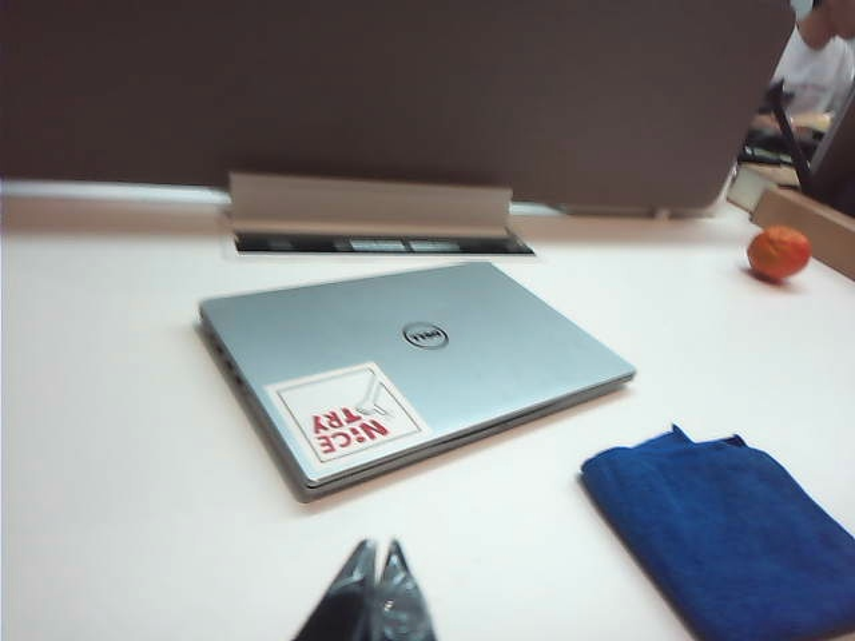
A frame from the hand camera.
Operator: If I'm the end effector, what's the offset to the blue rag at x=755, y=566 from my fingertips in mm? A rough figure will do.
Robot: right: 207, down: 243 and forward: 199
Operator: Sideways, where's the laptop at x=372, y=374 compared to the fingertips in mm? A rough figure will do.
Robot: left: 47
Operator: How big is the sideways gap from the hand to the sticker at x=349, y=410, and which way in mm? A rough figure will do.
Robot: left: 59
Operator: If the gripper moves 100 mm in the direction it points, is it still short of the laptop at x=372, y=374, or not? (yes/no)
Robot: Yes.
